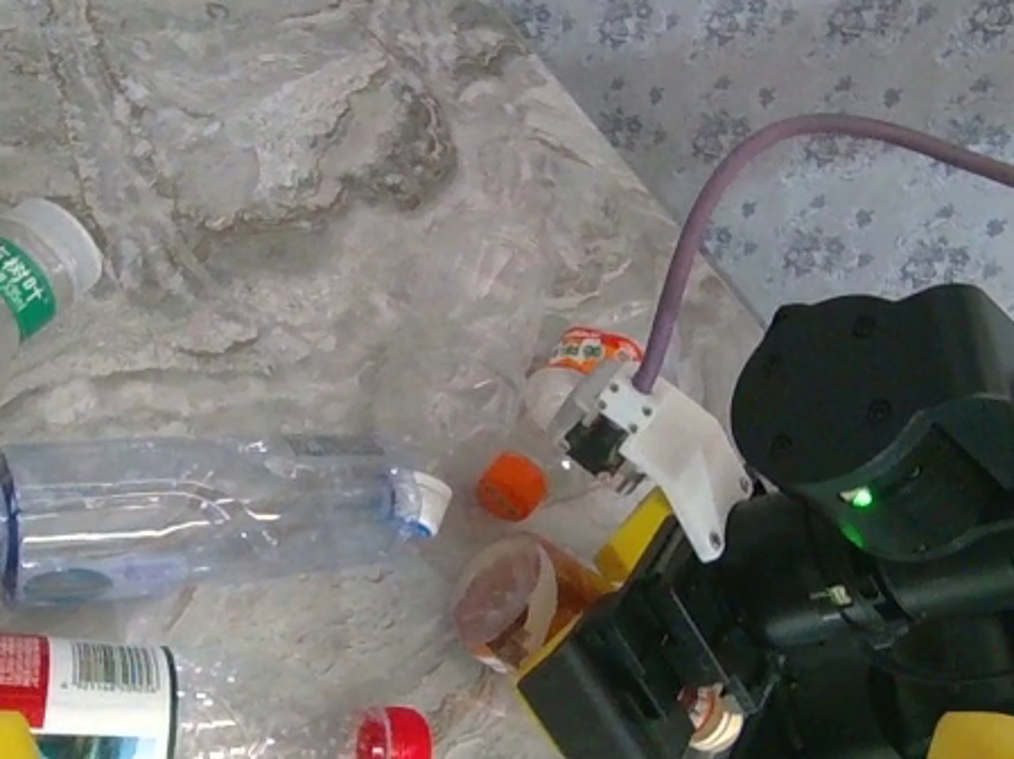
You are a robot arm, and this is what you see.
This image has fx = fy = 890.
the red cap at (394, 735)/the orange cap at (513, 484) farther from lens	the orange cap
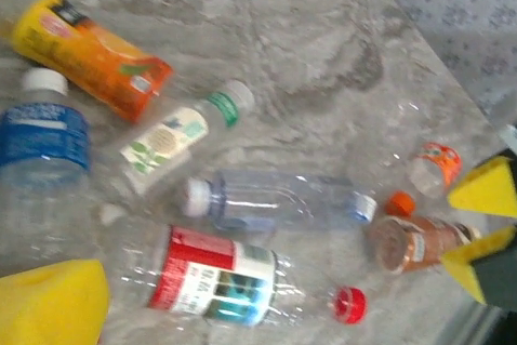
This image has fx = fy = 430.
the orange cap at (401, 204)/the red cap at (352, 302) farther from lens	the orange cap
